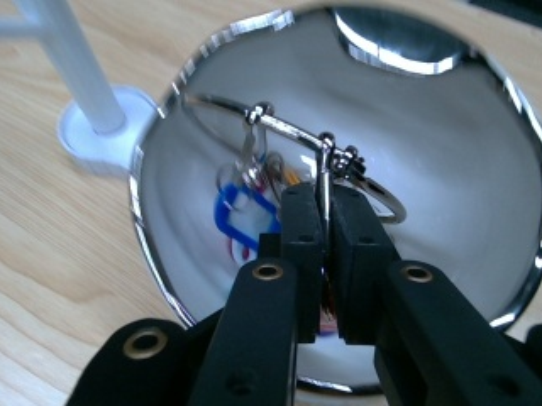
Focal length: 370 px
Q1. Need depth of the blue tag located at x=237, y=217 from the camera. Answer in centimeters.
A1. 15.3cm

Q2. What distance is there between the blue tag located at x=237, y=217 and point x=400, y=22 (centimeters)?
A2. 9.1cm

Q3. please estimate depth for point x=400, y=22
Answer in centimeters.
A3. 10.5cm

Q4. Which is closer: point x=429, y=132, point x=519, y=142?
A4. point x=519, y=142

